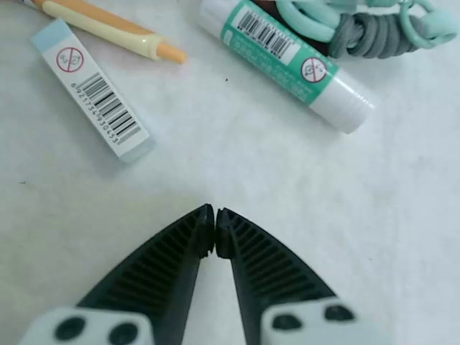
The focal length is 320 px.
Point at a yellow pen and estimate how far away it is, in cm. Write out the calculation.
Pixel: (108, 27)
Edges: (103, 38), (114, 14)
Span in pixels = √((114 - 103)² + (38 - 14)²) = 26 px
Actual span ≈ 1.1 cm
Depth = focal length × actual span / span in pixels = 320 × 1.1 / 26 = 13.5 cm
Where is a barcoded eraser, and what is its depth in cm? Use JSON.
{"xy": [92, 98], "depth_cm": 13.3}
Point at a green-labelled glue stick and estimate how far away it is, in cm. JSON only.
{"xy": [287, 60], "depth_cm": 13.1}
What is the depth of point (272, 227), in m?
0.141
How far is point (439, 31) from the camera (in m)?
0.126
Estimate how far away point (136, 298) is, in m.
0.084
